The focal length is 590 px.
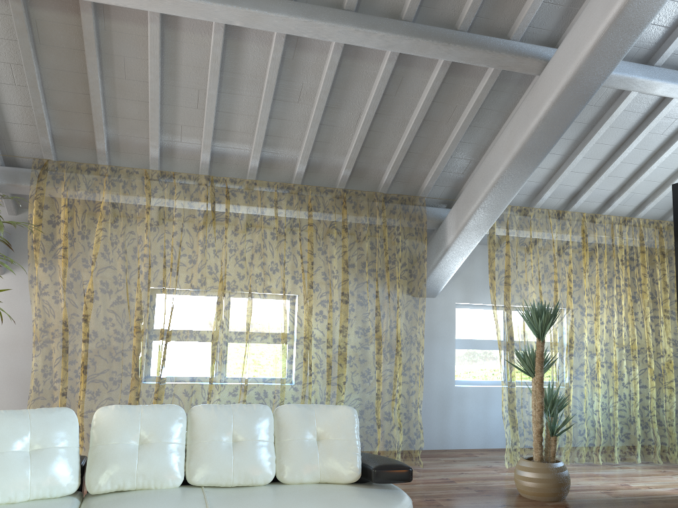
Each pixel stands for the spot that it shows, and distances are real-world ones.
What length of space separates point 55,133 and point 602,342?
36.4 feet

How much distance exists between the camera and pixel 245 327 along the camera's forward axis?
10.9m

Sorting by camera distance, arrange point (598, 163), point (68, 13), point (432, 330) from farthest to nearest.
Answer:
point (432, 330), point (598, 163), point (68, 13)

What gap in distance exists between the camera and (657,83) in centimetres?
458

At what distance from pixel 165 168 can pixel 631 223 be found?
1094 centimetres

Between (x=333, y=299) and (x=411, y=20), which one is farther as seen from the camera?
(x=333, y=299)

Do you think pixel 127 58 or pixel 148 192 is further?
pixel 148 192

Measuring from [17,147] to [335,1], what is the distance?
2.93 meters

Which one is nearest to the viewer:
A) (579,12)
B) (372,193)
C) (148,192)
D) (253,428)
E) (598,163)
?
(253,428)

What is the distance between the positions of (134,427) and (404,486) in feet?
8.35

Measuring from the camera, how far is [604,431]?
11636mm

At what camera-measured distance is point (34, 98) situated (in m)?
4.43

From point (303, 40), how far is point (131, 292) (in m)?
7.58

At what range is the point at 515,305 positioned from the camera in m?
11.7

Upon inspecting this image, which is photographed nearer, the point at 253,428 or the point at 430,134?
the point at 253,428

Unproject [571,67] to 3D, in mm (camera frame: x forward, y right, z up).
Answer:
(4016, 1592, 1275)

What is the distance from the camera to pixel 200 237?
11050mm

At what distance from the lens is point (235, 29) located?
4158 millimetres

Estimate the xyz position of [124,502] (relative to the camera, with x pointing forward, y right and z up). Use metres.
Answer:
(2.75, -1.00, -1.17)

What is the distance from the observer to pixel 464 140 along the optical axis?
5.32 meters

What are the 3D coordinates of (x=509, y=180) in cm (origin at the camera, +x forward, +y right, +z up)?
(493, 143, 62)

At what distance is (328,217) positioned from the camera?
11133mm

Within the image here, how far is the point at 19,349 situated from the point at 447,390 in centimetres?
433
